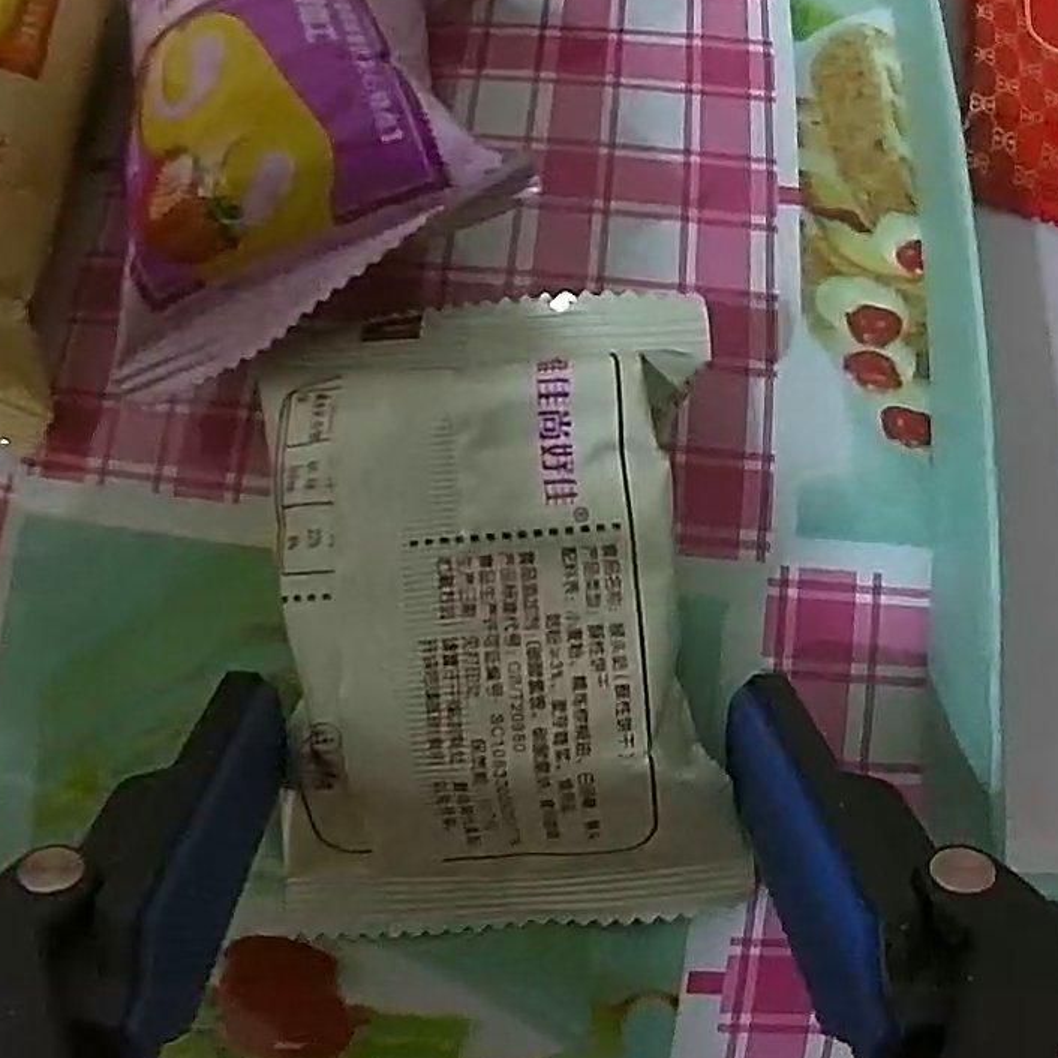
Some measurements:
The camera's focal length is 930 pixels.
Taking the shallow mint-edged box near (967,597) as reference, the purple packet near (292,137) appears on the left side in the photo.
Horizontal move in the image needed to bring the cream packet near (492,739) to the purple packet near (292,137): left.
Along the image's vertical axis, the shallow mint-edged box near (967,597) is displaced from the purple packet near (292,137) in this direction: down.
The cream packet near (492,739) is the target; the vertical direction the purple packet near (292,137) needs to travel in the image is down.
